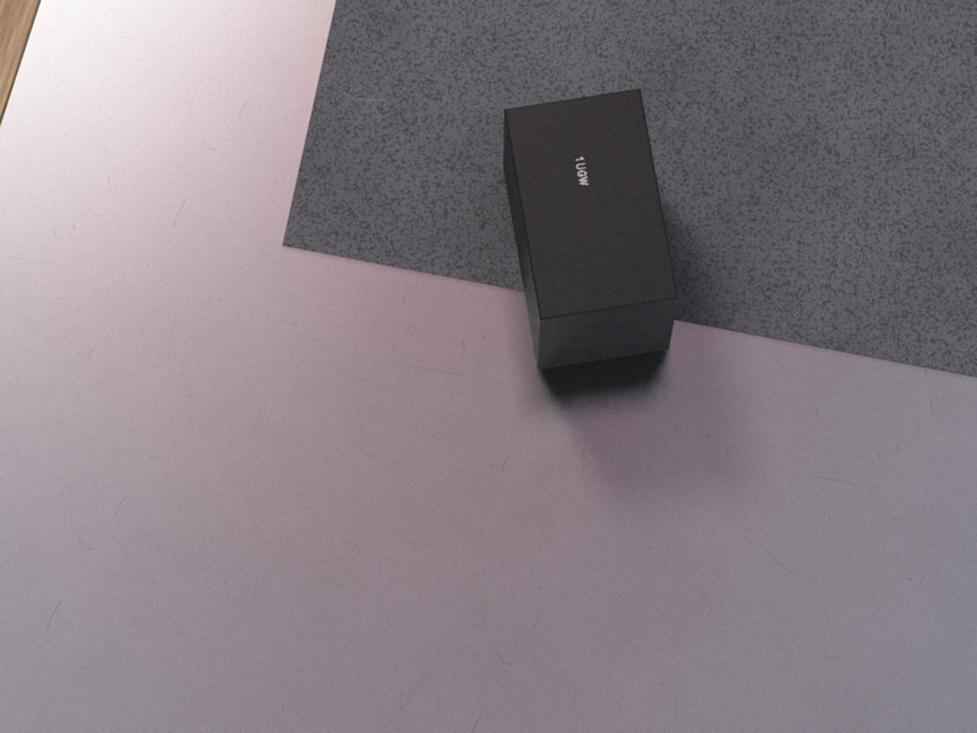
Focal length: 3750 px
### For this image, determine the depth of point (519, 261). No need to be exact.
171 cm

### how far the box located at (589, 229) from point (562, 133)
No need to be exact.
4 cm

### The box located at (589, 229) — depth? No need to be exact.
163 cm

### how far away is point (519, 261) from point (594, 190)
No need to be exact.
9 cm

### Is point (636, 213) at less than 210 cm from the camera? Write 1 for yes and 0 for no.
1

